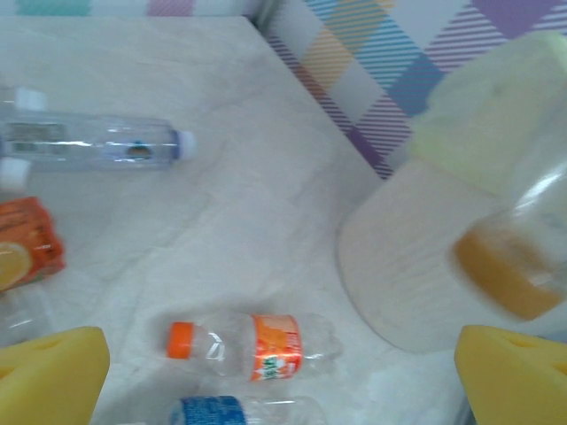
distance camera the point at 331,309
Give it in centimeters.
Roughly 41 centimeters.

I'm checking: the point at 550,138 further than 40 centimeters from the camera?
Nope.

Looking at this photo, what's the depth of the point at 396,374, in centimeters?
Roughly 41 centimeters.

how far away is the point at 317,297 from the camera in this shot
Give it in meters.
Roughly 0.41 meters.

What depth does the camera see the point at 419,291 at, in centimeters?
Roughly 36 centimeters.

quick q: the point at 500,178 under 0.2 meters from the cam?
Nope.

